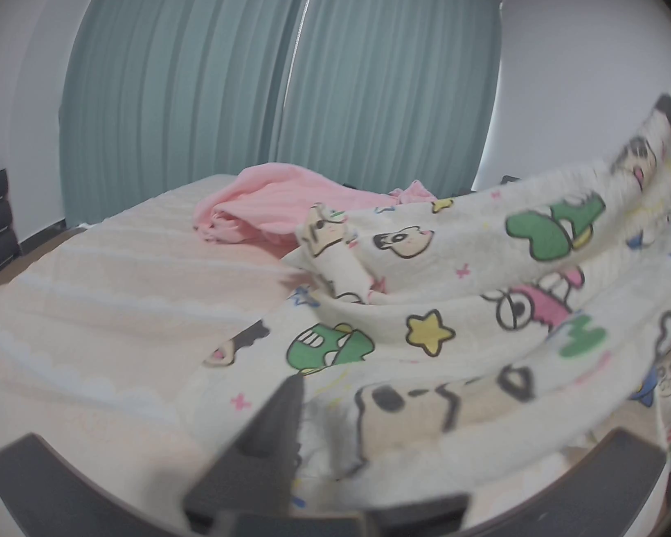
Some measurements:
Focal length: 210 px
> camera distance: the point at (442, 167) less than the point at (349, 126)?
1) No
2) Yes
1) No
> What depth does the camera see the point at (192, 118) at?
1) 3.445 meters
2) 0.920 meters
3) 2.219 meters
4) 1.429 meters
2) 0.920 meters
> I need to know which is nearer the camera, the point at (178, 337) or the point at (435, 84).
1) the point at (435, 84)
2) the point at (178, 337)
2) the point at (178, 337)
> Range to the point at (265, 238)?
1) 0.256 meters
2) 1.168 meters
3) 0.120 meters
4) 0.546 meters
1) 0.256 meters
